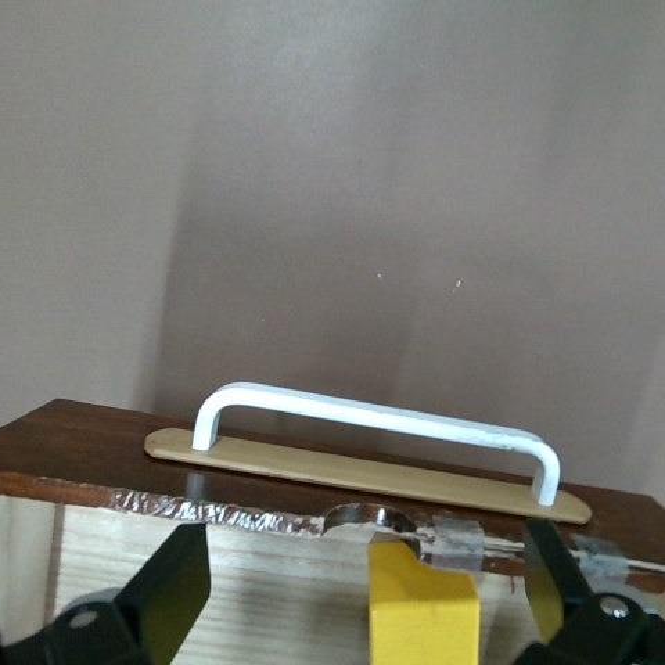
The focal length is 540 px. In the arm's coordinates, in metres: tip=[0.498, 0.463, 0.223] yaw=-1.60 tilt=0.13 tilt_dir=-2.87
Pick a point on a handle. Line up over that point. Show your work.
Handle: at (378, 423)
Spot straight below the gripper: (369, 430)
Offset right in the picture: about 0.004 m
Offset up in the picture: about 0.003 m
Picture right, in the arm's axes = (cos(yaw), sin(yaw)) = (cos(-1.60), sin(-1.60)) = (-0.029, -1.000)
Picture up, in the arm's axes = (-sin(yaw), cos(yaw)) = (1.000, -0.029)
Move = offset right * picture right + offset up * picture up = 0.004 * (-0.029, -1.000) + 0.003 * (1.000, -0.029) = (0.003, -0.004) m
Target = tip + move = (0.498, 0.463) + (0.003, -0.004) = (0.501, 0.459) m
Length of the move = sqrt(0.003^2 + (-0.004)^2) = 0.005 m
Lined up to begin with (within 0.02 m)? 0.005 < 0.02, so yes
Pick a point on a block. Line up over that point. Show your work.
Block: at (424, 610)
Spot straight below the gripper: (369, 430)
Offset right in the picture: about 0.022 m
Offset up in the picture: about -0.074 m
Picture right, in the arm's axes = (cos(yaw), sin(yaw)) = (cos(-1.60), sin(-1.60)) = (-0.029, -1.000)
Picture up, in the arm's axes = (-sin(yaw), cos(yaw)) = (1.000, -0.029)
Move = offset right * picture right + offset up * picture up = 0.022 * (-0.029, -1.000) + (-0.074) * (1.000, -0.029) = (-0.075, -0.020) m
Target = tip + move = (0.498, 0.463) + (-0.075, -0.020) = (0.423, 0.443) m
Length of the move = sqrt((-0.075)^2 + (-0.020)^2) = 0.078 m
Lined up to begin with (within 0.02 m)? 0.078 >= 0.02, so no
